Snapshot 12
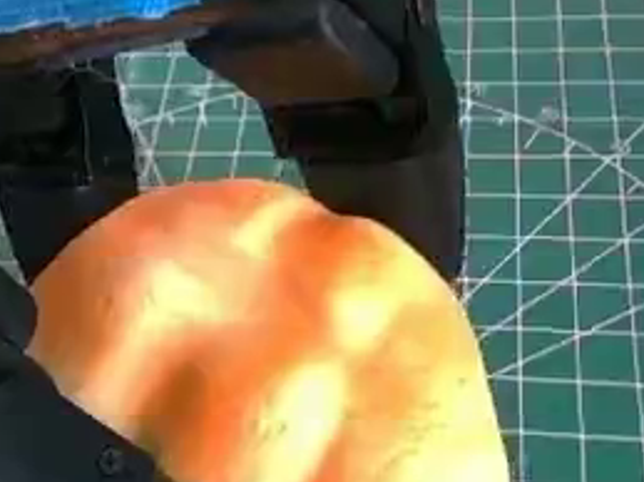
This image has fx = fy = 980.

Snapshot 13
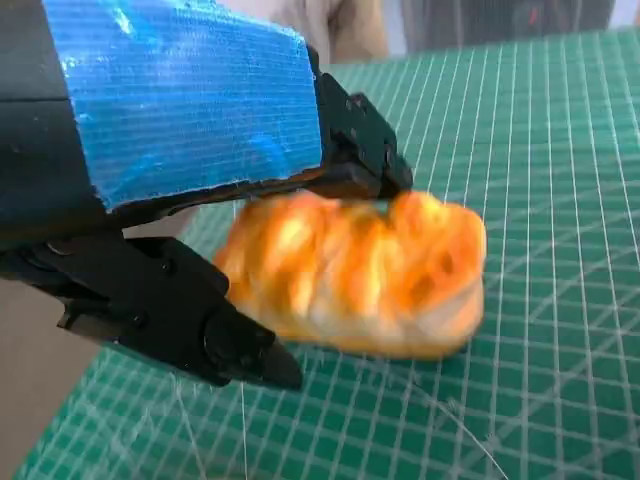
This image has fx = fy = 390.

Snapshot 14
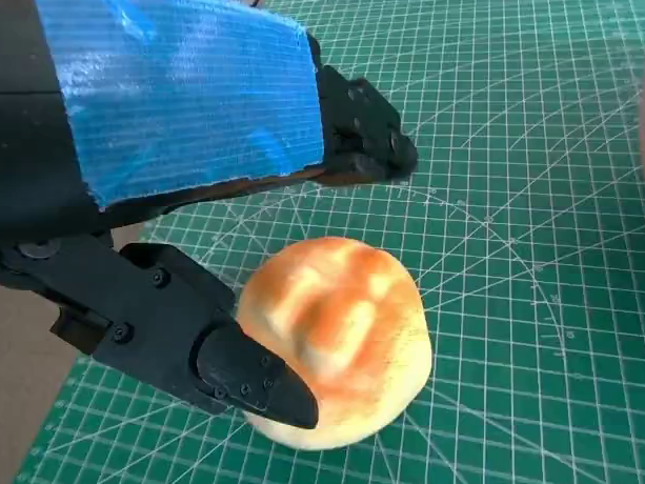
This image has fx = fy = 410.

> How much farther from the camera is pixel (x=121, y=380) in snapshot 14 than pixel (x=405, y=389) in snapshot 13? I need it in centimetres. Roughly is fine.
4 cm.
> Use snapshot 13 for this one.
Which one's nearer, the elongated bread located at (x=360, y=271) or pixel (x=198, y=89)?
Pixel (x=198, y=89).
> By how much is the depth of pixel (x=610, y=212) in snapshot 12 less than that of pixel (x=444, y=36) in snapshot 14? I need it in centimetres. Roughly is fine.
9 cm.
